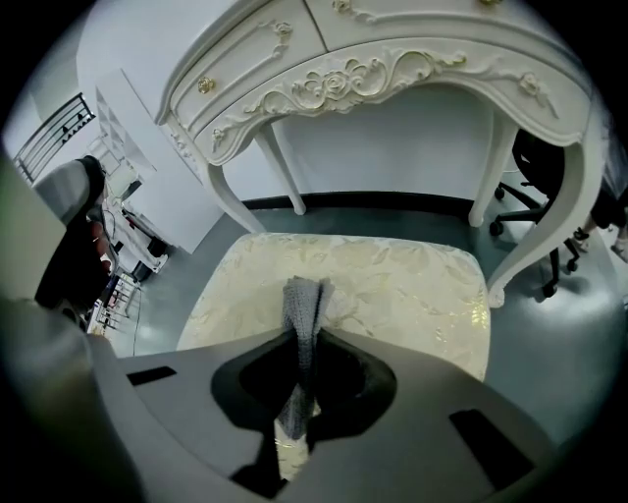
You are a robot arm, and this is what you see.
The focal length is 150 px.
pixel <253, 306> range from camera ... 14.3 centimeters.
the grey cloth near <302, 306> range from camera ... 10.4 centimeters.
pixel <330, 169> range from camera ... 68.3 centimeters.
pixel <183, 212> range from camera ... 107.4 centimeters.
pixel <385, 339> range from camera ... 9.1 centimeters.
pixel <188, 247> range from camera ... 116.1 centimeters.
